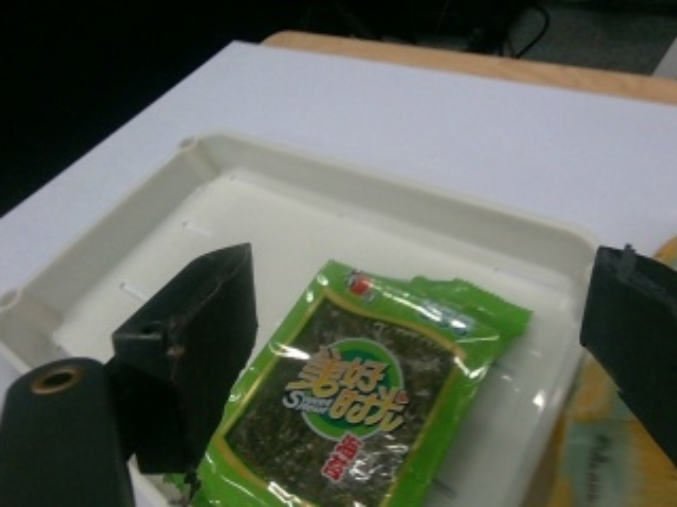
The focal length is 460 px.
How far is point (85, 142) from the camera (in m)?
0.979
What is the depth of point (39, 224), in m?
0.398
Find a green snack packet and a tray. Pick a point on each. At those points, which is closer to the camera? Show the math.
Green snack packet: at (348, 404), depth ≈ 21.4 cm
Tray: at (238, 191), depth ≈ 36.6 cm
Depths: 21.4 < 36.6
Closer: green snack packet
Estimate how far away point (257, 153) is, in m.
0.348
